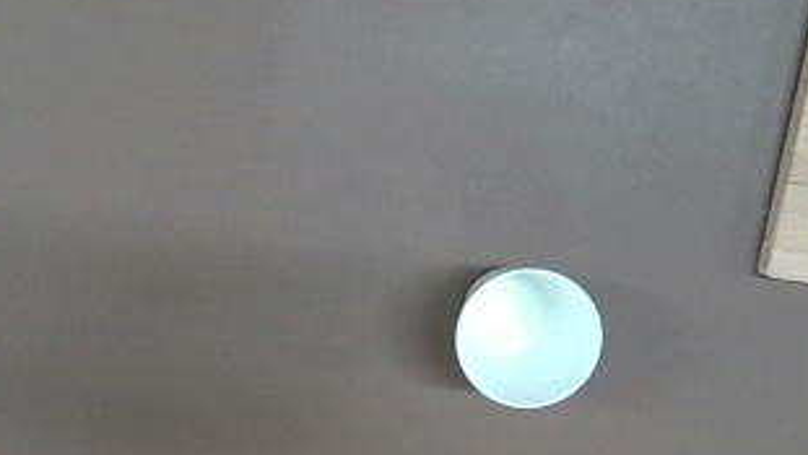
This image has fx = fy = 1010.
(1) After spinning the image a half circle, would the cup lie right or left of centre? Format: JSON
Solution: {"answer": "left"}
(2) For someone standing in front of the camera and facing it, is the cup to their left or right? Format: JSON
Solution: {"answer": "left"}
